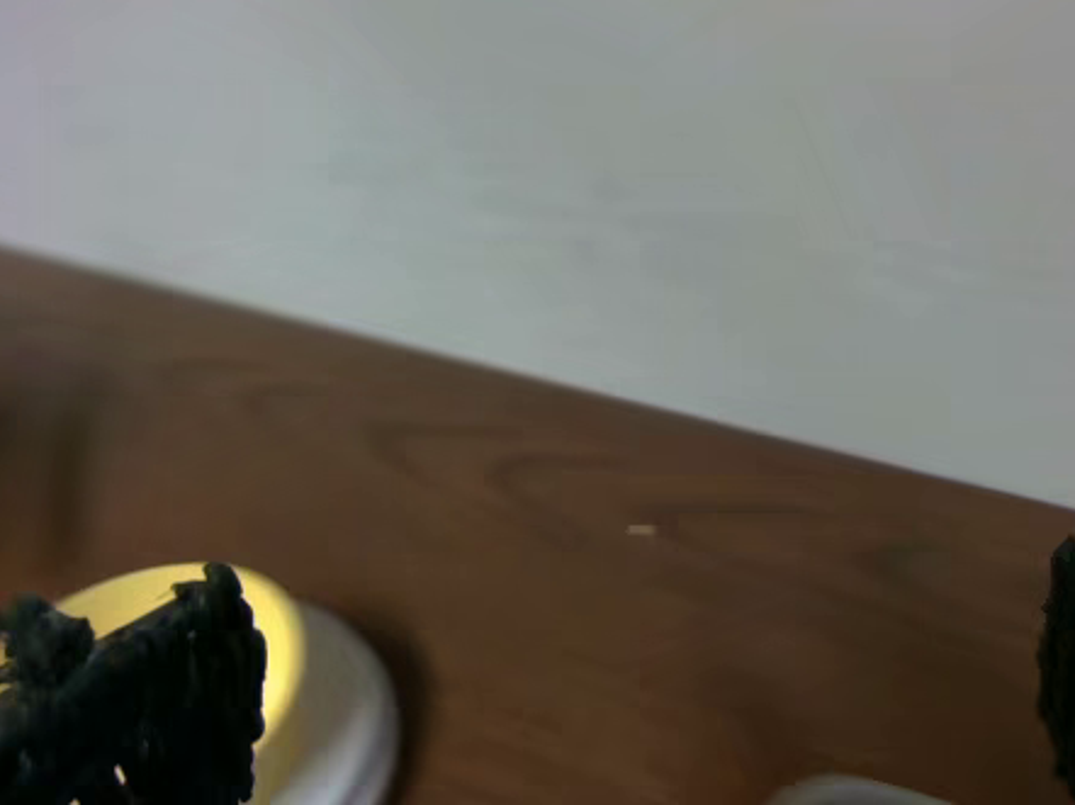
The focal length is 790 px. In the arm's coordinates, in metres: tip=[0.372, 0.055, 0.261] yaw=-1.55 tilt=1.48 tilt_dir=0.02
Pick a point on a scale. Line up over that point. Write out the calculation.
Scale: pixel (366, 740)
Going straight down, the gripper lands: below the picture
Error right in the picture ≈ -0.105 m
Error up in the picture ≈ 0.138 m
Picture right, in the arm's axes = (cos(yaw), sin(yaw)) = (cos(-1.55), sin(-1.55)) = (0.021, -1.000)
Picture up, in the arm's axes = (-sin(yaw), cos(yaw)) = (1.000, 0.021)
Move = error right × picture right + error up × picture up = -0.105 × (0.021, -1.000) + 0.138 × (1.000, 0.021) = (0.136, 0.108) m
New position = tip + move = (0.372, 0.055) + (0.136, 0.108) = (0.508, 0.163) m
Distance to move = √(0.136² + 0.108²) = 0.174 m
Lined up before the move (within 0.02 m)? 0.174 ≥ 0.02, so no
